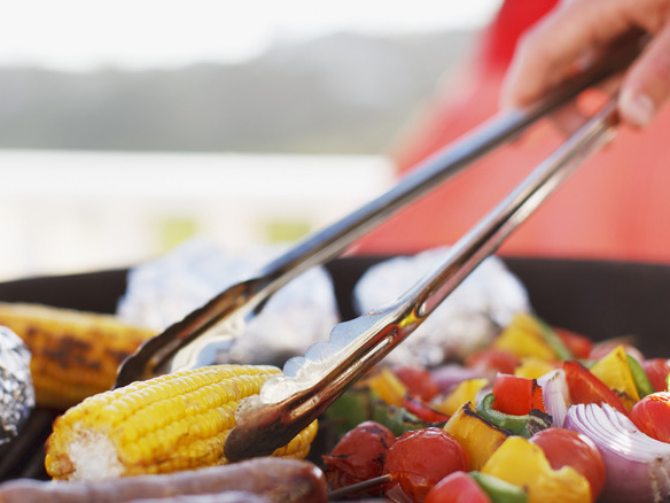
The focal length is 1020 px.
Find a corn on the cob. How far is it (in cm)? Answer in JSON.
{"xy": [160, 425], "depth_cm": 42.0}
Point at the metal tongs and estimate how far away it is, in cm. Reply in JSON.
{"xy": [353, 225], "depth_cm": 54.7}
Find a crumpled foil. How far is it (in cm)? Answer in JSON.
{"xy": [217, 273], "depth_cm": 69.5}
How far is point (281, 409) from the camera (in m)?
0.407
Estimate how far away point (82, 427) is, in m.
0.414
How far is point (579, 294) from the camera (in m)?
0.734
